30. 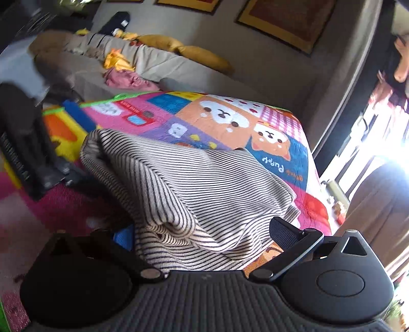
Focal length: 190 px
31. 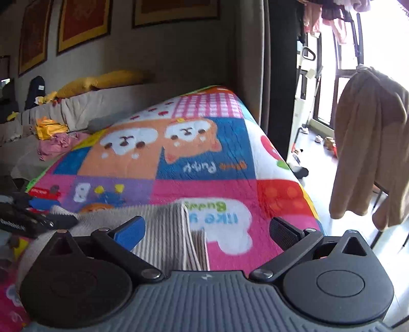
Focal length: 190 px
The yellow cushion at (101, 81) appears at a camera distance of 109 cm.
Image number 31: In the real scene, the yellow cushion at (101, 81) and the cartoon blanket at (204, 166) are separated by 120 cm, point to point.
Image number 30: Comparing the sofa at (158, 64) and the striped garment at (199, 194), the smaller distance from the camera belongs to the striped garment.
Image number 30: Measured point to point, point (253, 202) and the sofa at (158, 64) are 147 cm apart.
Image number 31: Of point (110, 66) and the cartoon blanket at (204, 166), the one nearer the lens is the cartoon blanket at (204, 166).
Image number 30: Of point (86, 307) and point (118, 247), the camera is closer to point (86, 307).
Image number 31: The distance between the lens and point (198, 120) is 45 cm.
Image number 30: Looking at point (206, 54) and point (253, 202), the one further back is point (206, 54).
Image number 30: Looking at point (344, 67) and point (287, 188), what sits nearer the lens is point (287, 188).
